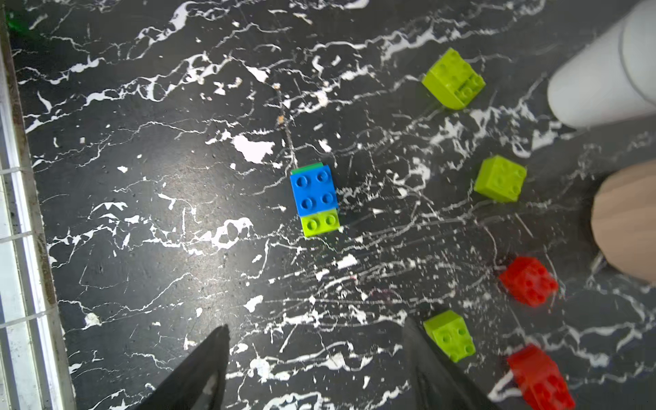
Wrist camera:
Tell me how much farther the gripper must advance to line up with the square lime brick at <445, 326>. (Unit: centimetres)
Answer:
Roughly 8.4 centimetres ahead of the tips.
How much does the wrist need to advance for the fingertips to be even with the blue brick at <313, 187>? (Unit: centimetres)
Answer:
The blue brick at <313, 187>: 10.3 centimetres.
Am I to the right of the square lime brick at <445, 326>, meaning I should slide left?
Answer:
No
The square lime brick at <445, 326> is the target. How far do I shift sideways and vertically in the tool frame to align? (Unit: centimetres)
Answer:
Shift 11.7 centimetres right and 10.1 centimetres down.
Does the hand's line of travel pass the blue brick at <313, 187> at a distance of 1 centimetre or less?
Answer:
No
